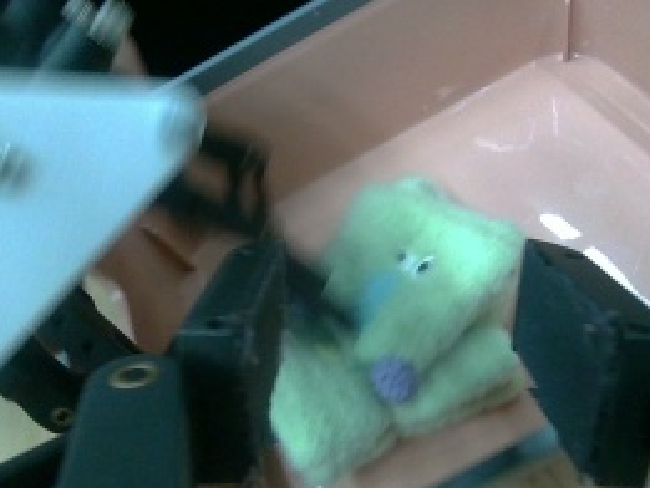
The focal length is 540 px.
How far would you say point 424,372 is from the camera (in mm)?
180

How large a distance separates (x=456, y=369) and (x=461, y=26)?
0.546 feet

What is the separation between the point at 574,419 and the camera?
0.080 meters

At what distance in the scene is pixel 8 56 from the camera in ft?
0.410

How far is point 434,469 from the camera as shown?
19.9 centimetres

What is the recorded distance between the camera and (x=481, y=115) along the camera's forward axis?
0.915 ft

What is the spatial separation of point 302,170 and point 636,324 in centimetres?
22.5

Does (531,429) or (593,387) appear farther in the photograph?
(531,429)

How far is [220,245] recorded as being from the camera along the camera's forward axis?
0.288 metres

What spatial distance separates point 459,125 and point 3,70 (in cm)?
21.2

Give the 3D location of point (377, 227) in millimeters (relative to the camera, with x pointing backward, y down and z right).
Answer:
(-208, -6, 20)

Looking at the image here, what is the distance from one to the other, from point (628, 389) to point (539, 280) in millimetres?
27

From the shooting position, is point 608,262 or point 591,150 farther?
point 591,150

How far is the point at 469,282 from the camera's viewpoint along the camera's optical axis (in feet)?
0.593

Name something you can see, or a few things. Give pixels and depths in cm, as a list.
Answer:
- green toy (407,334): 18.0 cm

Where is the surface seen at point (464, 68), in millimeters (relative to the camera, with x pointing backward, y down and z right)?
(-275, -89, 71)

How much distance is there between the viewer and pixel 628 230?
0.728ft

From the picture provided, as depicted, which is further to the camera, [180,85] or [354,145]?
[354,145]
